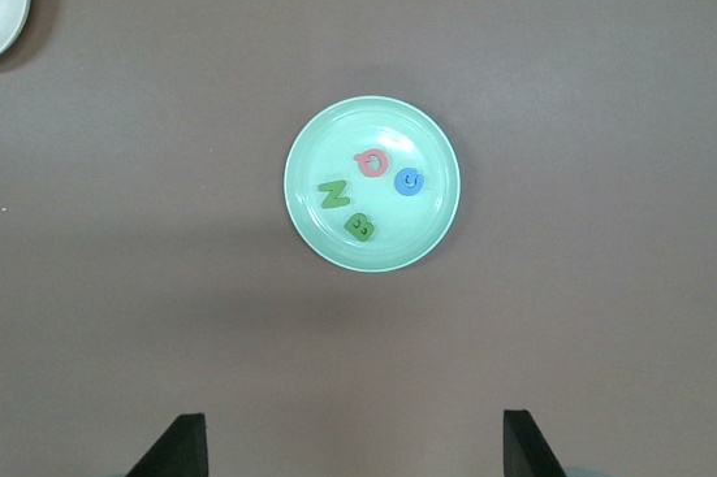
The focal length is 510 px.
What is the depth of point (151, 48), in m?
0.574
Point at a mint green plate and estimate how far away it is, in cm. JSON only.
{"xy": [372, 176], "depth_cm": 58.5}
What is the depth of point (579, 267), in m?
0.594
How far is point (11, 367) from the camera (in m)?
0.648
